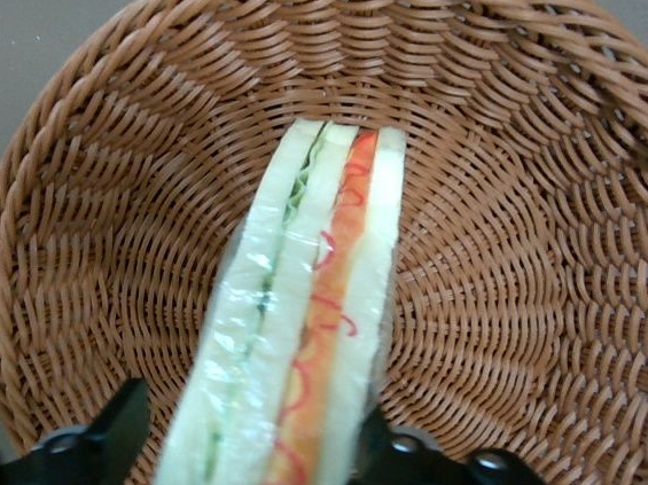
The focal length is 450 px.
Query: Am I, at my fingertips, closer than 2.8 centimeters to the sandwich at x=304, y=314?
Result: no
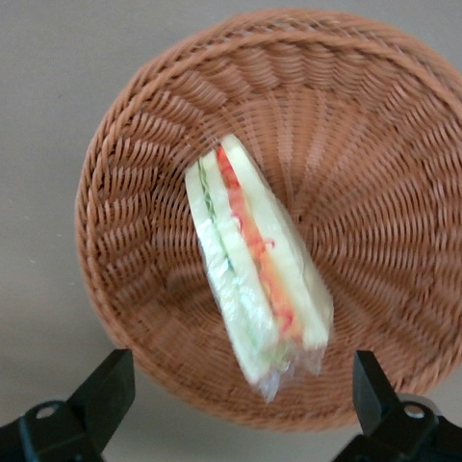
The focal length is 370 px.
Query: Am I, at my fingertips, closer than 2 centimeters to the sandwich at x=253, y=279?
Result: no
